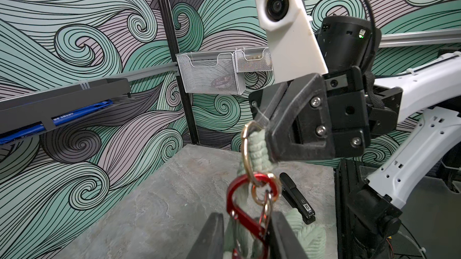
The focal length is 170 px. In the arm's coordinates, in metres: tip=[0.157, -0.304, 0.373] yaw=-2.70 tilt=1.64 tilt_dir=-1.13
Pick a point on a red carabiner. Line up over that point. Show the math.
Red carabiner: pixel (237, 214)
Going straight down, the gripper lands at: (246, 220)
Gap right in the picture ≈ -0.002 m
Gap up in the picture ≈ -0.009 m (as if seen from straight overhead; perspective puts the point's pixel above the landing spot)
Picture right, in the arm's axes = (cos(yaw), sin(yaw)) = (cos(-2.70), sin(-2.70)) = (-0.904, -0.427)
Picture up, in the arm's axes = (-sin(yaw), cos(yaw)) = (0.427, -0.904)
Move = gap right × picture right + gap up × picture up = -0.002 × (-0.904, -0.427) + (-0.009) × (0.427, -0.904) = (-0.002, 0.009) m
Goal = tip + move = (0.157, -0.304) + (-0.002, 0.009) = (0.155, -0.295) m
Length of the move = √((-0.002)² + 0.009²) = 0.009 m
Lined up before moving (within 0.02 m)? 0.009 < 0.02, so yes
